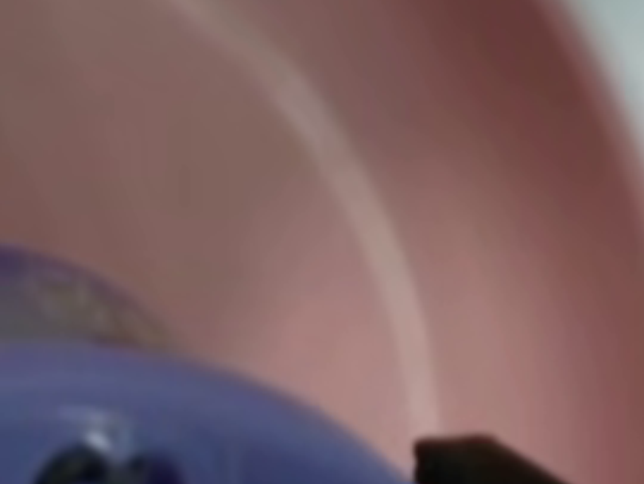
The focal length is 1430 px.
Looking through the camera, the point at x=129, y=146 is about 164 mm away.
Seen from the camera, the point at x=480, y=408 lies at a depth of 180 mm.
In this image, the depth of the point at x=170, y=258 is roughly 166 mm.
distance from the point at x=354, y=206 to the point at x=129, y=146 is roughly 29 mm
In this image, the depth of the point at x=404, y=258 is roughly 177 mm.
